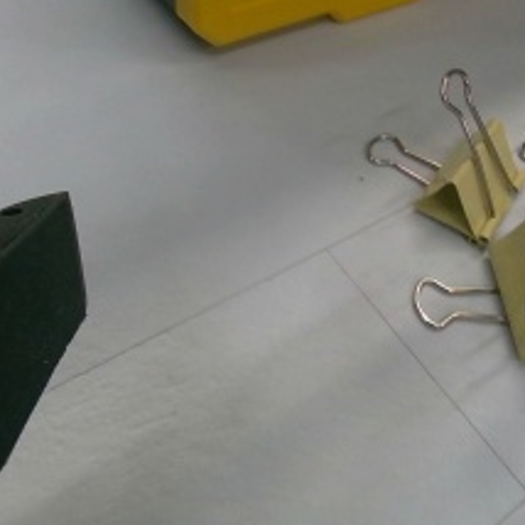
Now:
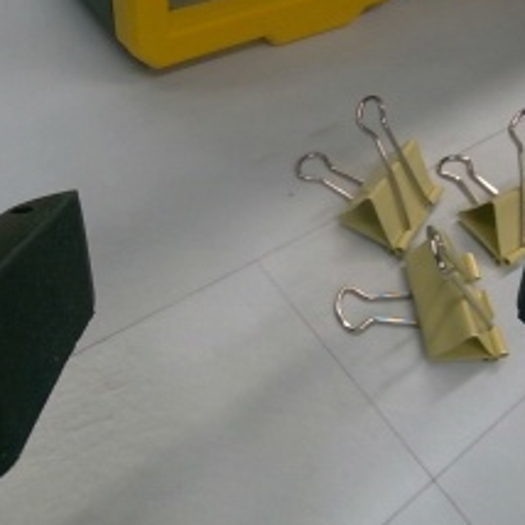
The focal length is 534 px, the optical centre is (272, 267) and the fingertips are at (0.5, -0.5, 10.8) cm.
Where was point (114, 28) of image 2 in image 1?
[174, 3]
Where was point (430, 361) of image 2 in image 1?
[521, 362]
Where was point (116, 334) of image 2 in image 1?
[179, 325]
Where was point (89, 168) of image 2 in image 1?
[146, 151]
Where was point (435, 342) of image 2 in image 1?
out of view
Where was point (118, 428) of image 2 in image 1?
[183, 426]
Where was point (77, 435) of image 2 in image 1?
[139, 432]
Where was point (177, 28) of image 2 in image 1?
[241, 2]
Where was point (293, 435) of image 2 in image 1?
[371, 439]
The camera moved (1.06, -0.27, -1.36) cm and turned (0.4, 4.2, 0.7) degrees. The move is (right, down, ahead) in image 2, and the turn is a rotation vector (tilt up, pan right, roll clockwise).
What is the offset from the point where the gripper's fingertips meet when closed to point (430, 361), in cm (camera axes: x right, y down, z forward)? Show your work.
Same point in image 1: (521, 362)
Lens distortion: small
Corrected for the turn = (521, 362) rotated by (-0.4, -4.2, -0.7) degrees = (476, 360)
Parallax in x = 476 − 430 = 46 px
Pixels from centre = 476 − 272 = 204 px
Depth = (focal length × move right − pixels from centre × move ahead) ÷ parallax = (534 × 1.06 − 204 × (-1.36)) ÷ 46 = (566.04 − (-277.44)) ÷ 46 = 843.48 ÷ 46 = 18.3 cm
Right of the camera = (x − centre x) × depth ÷ focal length = (430 − 272) × 18.3 ÷ 534 = 5.4 cm
Down from the camera = (y − centre y) × depth ÷ focal length = (361 − 267) × 18.3 ÷ 534 = 3.2 cm
Offset = (right, down, depth) − fingertips = (5.4, 3.2, 18.3) − (0.5, -0.5, 10.8) = (4.9, 3.7, 7.5) cm
Between the fingers? no
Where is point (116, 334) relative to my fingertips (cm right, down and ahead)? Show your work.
Same point in image 1: (179, 325)
Lens distortion: small
Corrected for the turn = (179, 325) rotated by (-0.4, -4.2, -0.7) degrees = (139, 331)
Parallax in x = 139 − 116 = 23 px
Pixels from centre = 139 − 272 = -133 px
Depth = (focal length × move right − pixels from centre × move ahead) ÷ parallax = (534 × 1.06 − (-133) × (-1.36)) ÷ 23 = (566.04 − 180.88) ÷ 23 = 385.16 ÷ 23 = 16.7 cm
Right of the camera = (x − centre x) × depth ÷ focal length = (116 − 272) × 16.7 ÷ 534 = -4.9 cm
Down from the camera = (y − centre y) × depth ÷ focal length = (334 − 267) × 16.7 ÷ 534 = 2.1 cm
Offset = (right, down, depth) − fingertips = (-4.9, 2.1, 16.7) − (0.5, -0.5, 10.8) = (-5.4, 2.6, 5.9) cm
Between the fingers? no
